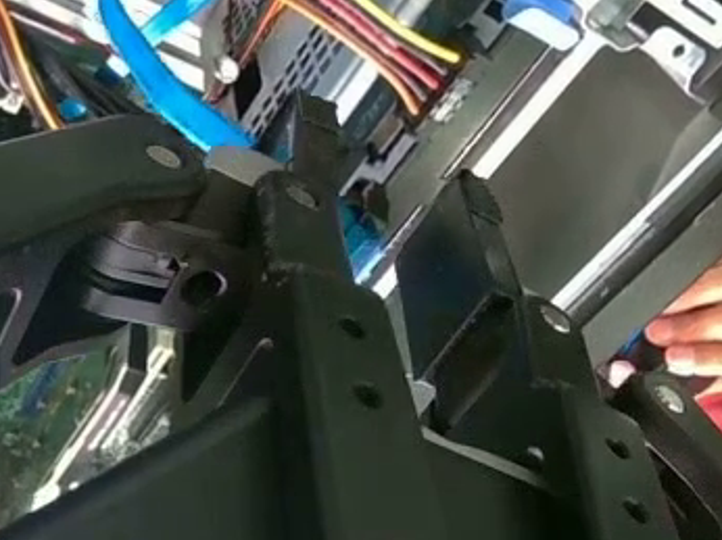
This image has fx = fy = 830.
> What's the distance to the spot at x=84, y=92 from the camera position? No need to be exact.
0.27 m
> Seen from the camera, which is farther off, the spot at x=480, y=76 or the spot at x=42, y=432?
the spot at x=42, y=432
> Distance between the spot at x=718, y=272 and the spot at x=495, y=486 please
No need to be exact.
0.42 m
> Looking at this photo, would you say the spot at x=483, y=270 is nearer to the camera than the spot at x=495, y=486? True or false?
false
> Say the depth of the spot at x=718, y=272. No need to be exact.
0.46 m
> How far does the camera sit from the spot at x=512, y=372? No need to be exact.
0.11 m
